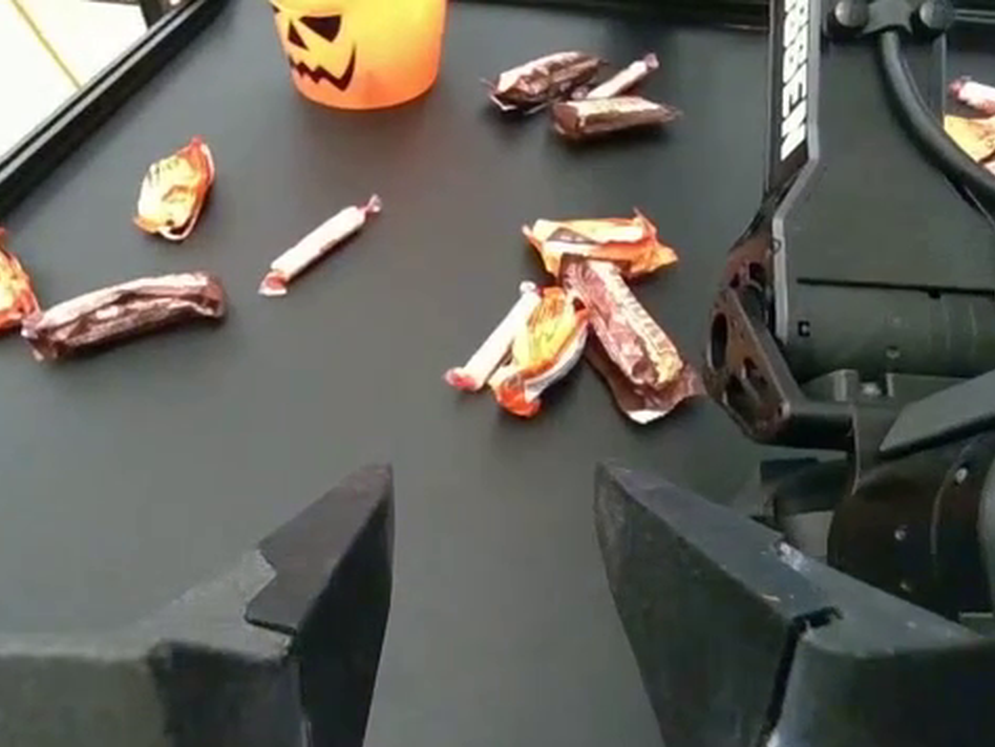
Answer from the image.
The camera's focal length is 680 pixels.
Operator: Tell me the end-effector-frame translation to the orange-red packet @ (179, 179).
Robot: left 16.2 cm; up 3.2 cm; forward 33.0 cm
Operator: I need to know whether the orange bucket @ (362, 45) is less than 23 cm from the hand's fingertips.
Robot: nope
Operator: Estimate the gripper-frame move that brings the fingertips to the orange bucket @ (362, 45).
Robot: left 5.6 cm; up 11.4 cm; forward 40.5 cm
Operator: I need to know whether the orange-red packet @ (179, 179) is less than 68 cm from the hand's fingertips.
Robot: yep
